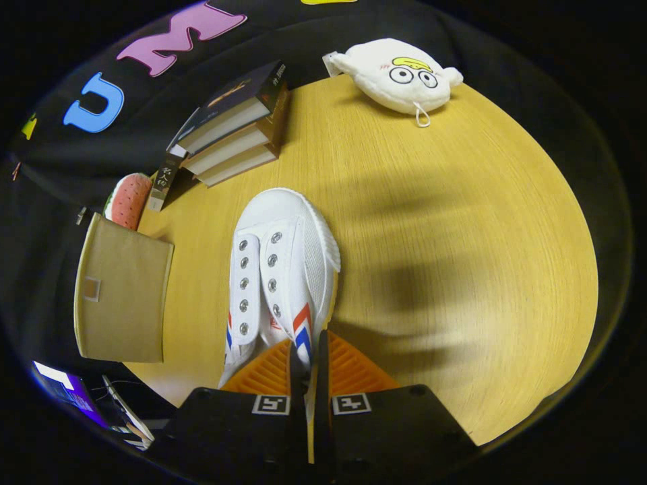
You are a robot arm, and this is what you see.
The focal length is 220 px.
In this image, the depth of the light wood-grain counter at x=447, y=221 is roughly 7in.
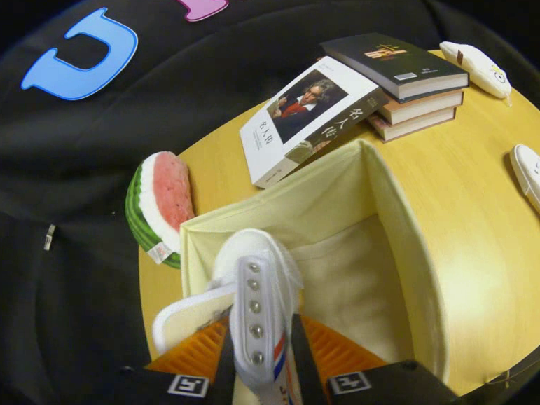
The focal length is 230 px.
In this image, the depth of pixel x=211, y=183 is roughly 20in.
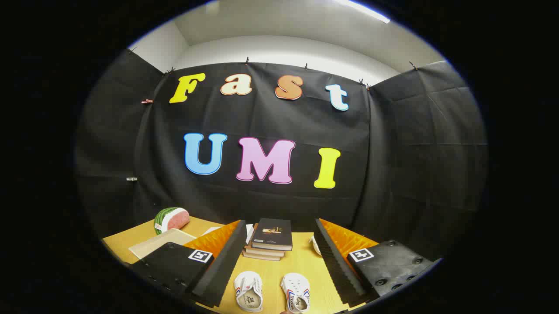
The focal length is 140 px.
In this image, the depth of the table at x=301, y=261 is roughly 18in.
